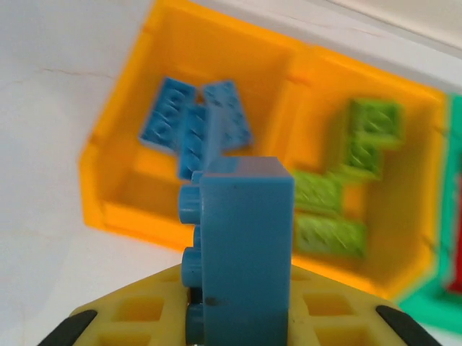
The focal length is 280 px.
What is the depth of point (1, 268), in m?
0.224
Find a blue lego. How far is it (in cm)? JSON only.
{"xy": [240, 200], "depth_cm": 5.8}
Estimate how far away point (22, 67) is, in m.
0.262
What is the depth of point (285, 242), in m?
0.060
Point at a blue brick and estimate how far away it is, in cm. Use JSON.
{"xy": [220, 95], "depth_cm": 25.5}
